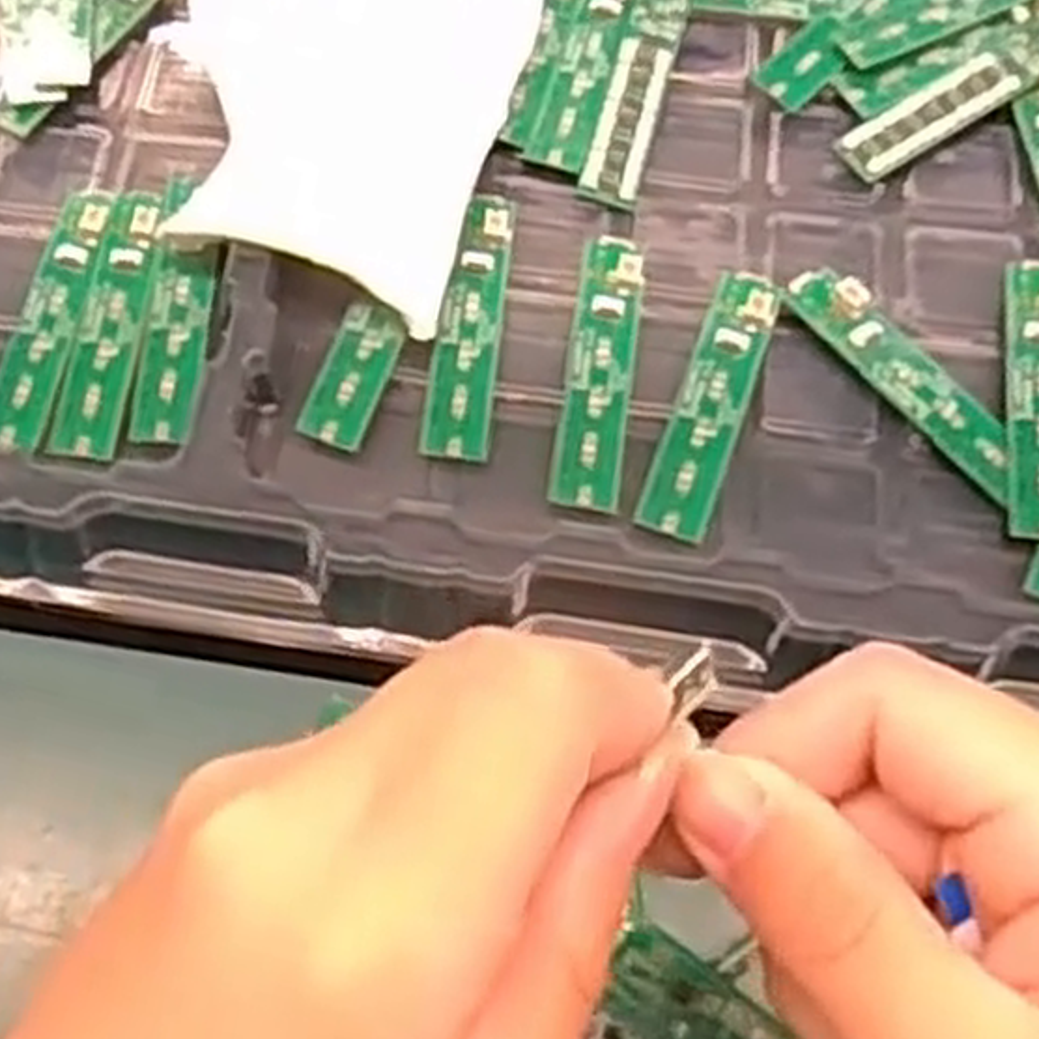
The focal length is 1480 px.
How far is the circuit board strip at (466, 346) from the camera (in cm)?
40.8
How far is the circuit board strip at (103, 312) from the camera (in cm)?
41.0
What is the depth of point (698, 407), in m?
0.392
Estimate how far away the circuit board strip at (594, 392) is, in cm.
40.0
